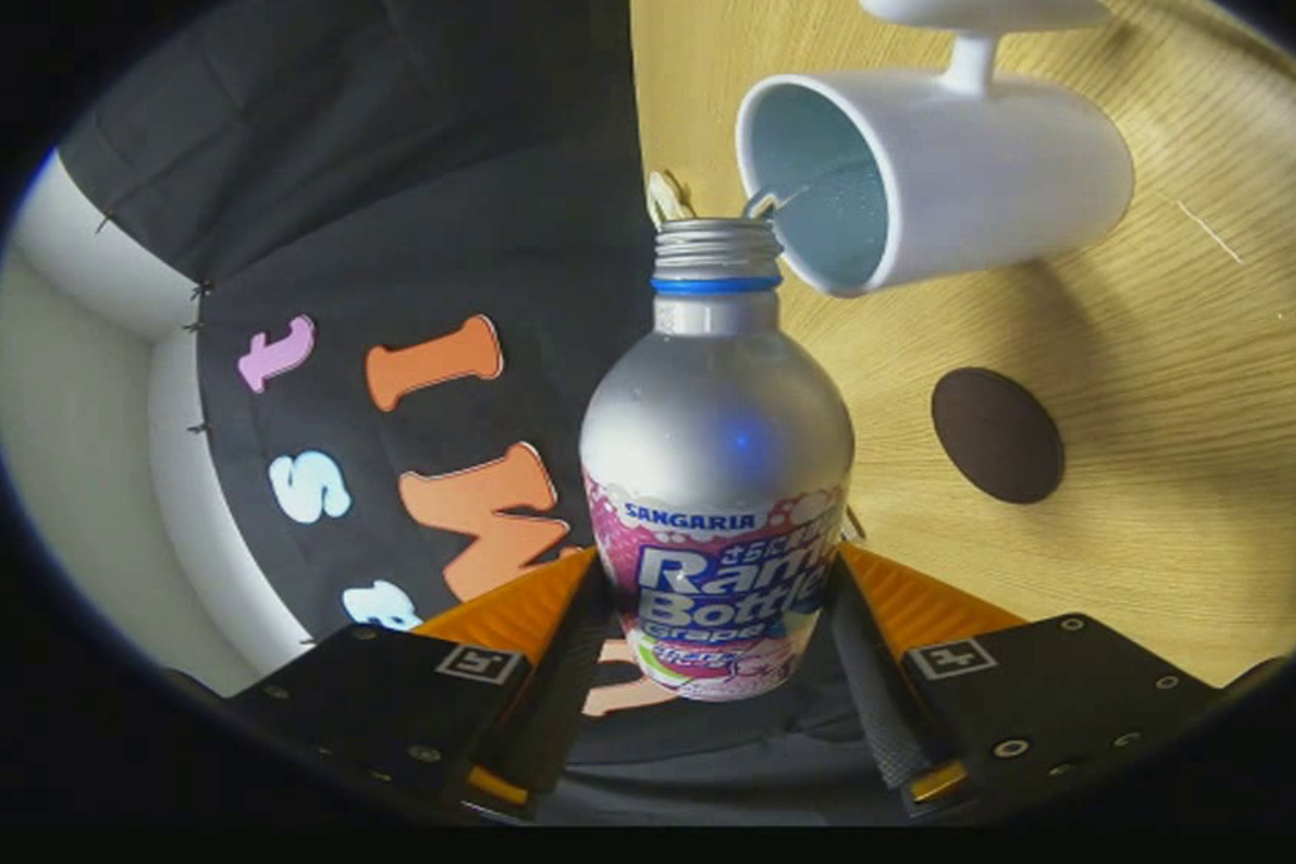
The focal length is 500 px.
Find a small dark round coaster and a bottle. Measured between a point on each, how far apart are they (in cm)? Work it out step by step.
Small dark round coaster: at (1020, 435), depth ~ 16.6 cm
Bottle: at (720, 423), depth ~ 9.2 cm
Difference in the image plane ~ 12.1 cm
Depth difference = 16.6 - 9.2 = 7.4 cm
Distance = sqrt(difference in the image plane**2 + depth difference**2) = sqrt(12.1**2 + 7.4**2) = 14.2 cm
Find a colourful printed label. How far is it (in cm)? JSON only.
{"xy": [712, 569], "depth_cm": 9.8}
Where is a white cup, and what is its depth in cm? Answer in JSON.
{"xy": [978, 162], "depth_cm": 7.1}
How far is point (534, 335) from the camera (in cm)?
64.8
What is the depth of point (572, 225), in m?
0.651
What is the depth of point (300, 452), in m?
0.597
